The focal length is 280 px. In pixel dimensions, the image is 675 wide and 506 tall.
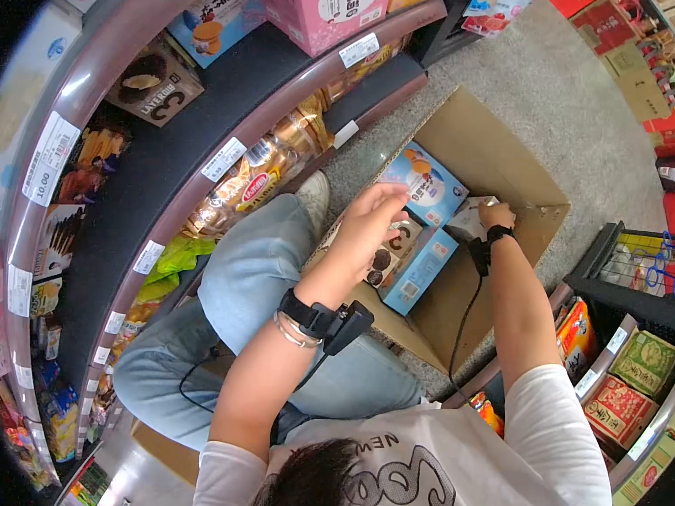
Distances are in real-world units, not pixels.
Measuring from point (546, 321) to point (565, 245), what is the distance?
2.863 ft

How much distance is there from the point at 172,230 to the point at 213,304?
0.217m

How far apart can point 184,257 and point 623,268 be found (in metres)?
1.362

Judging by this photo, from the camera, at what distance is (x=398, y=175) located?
2.311 feet

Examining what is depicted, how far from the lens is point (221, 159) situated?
397 millimetres

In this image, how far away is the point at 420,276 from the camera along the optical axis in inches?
25.53

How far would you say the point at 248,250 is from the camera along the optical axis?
0.349 m

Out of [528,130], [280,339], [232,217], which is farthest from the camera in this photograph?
[528,130]

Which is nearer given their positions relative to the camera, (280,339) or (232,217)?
(280,339)

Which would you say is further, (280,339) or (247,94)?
(247,94)

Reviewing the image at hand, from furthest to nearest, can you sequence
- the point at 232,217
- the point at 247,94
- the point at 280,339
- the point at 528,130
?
the point at 528,130, the point at 232,217, the point at 247,94, the point at 280,339

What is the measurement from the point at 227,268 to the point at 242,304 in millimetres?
47

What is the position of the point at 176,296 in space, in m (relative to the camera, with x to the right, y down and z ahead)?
(-0.481, 0.125, 0.703)

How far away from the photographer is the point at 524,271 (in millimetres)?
315

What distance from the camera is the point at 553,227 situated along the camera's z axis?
0.387 metres

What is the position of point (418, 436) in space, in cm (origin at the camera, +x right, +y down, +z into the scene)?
(7.7, 19.2, 22.9)

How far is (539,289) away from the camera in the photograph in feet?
0.947

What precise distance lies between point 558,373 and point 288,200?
0.621m

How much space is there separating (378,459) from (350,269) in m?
0.205

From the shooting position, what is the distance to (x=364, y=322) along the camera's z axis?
30.9 cm

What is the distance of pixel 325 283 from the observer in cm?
27.1

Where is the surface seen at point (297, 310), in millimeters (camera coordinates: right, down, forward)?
(-41, 59, 275)

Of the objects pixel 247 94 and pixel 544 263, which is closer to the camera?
pixel 247 94
